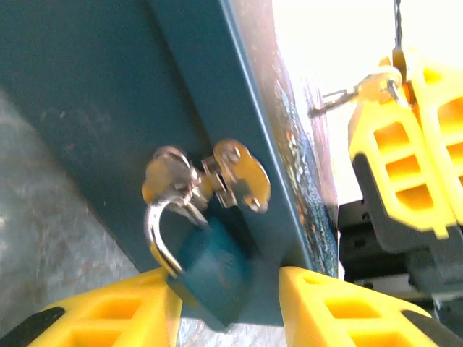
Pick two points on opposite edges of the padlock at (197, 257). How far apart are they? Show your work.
True span ≈ 2.2 cm
Opposite edges: (168, 284), (226, 231)
Apparent span = √((226 − 168)² + (284 − 231)²) = 79 px
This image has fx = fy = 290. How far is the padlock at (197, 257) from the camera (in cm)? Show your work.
Distance = focal length × true span ÷ apparent span = 290 × 2.2 ÷ 79 = 8.1 cm
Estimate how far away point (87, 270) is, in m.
0.104
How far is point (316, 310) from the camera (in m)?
0.064
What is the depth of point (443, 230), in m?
0.095
